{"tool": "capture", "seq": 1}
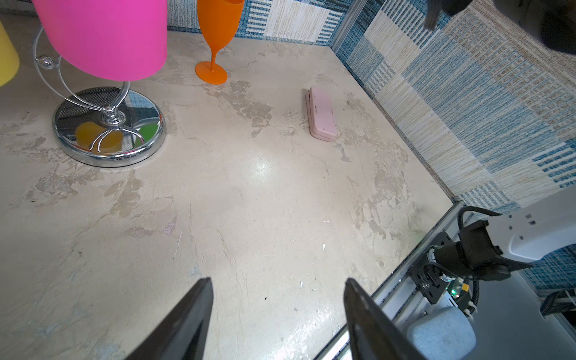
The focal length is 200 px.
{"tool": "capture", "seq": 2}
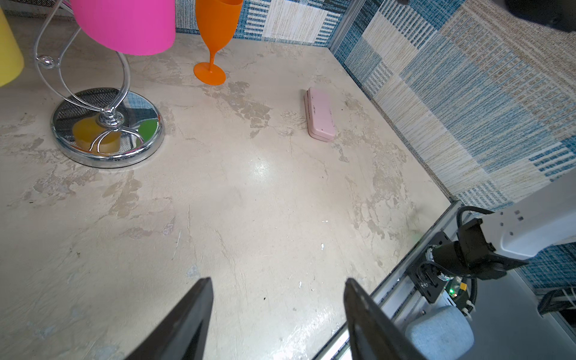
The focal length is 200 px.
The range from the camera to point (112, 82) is 14.8 inches.
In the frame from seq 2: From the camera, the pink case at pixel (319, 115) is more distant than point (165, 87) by 4.4 inches.
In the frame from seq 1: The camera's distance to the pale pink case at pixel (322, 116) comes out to 20.7 inches.
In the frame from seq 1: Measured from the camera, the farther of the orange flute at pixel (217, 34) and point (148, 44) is the orange flute at pixel (217, 34).
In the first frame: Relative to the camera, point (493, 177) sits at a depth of 23.0 inches.
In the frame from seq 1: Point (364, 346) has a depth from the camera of 3.0 inches.
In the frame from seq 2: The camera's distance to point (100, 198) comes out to 11.1 inches.
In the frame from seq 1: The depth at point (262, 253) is 13.0 inches.
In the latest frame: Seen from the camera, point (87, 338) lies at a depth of 8.6 inches.
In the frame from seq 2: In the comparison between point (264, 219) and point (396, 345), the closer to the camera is point (396, 345).
